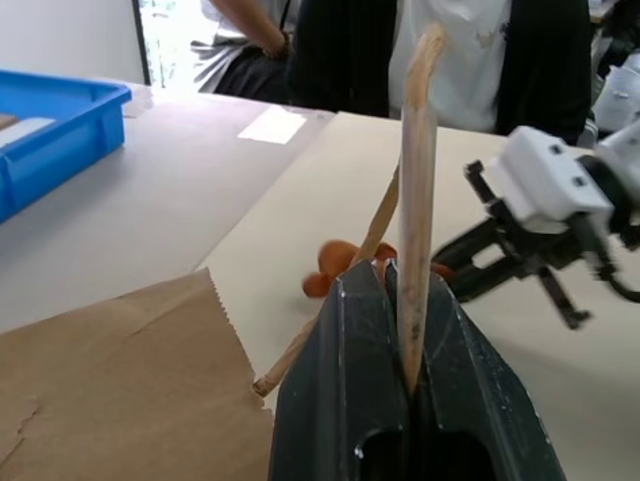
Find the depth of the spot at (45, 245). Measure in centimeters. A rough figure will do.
Somewhere near 45 centimeters.
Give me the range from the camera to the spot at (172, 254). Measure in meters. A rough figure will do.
About 0.43 meters.
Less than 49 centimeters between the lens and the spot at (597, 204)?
Yes
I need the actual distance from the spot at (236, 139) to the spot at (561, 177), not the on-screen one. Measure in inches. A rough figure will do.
Straight line: 18 inches.
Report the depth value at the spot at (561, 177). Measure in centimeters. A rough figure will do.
It's about 24 centimeters away.
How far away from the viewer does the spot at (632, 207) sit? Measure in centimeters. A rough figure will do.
Roughly 26 centimeters from the viewpoint.
